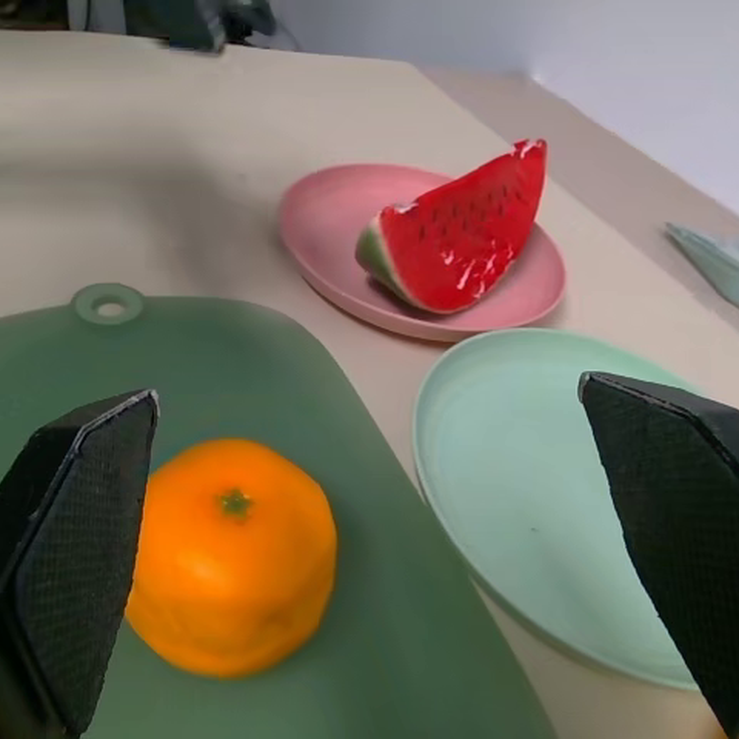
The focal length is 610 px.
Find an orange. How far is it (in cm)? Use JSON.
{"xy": [233, 555], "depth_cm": 17.3}
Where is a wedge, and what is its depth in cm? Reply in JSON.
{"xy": [458, 233], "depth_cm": 37.6}
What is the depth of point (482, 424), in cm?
31.6
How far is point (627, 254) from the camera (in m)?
0.509
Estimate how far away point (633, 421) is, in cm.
8.6
